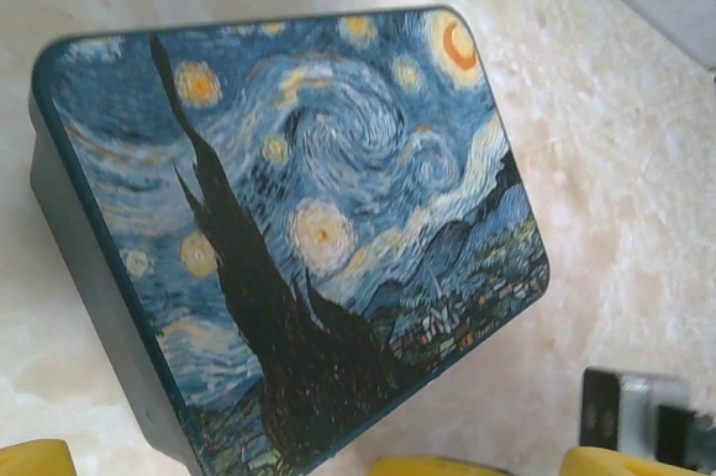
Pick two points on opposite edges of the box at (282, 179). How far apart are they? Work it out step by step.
Actual size ≈ 12.7 cm
Endpoints: (213, 25), (387, 414)
Size in the image = √((387 - 213)² + (414 - 25)²) = 426 px
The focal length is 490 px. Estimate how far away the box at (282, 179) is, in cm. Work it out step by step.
Depth = focal length · actual size / size in the image = 490 · 12.7 / 426 = 14.6 cm
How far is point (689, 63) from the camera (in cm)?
55.2
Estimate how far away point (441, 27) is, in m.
0.19
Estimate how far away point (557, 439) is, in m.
0.33
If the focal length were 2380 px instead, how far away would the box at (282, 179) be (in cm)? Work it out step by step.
Depth = focal length · actual size / size in the image = 2380 · 12.7 / 426 = 71.0 cm
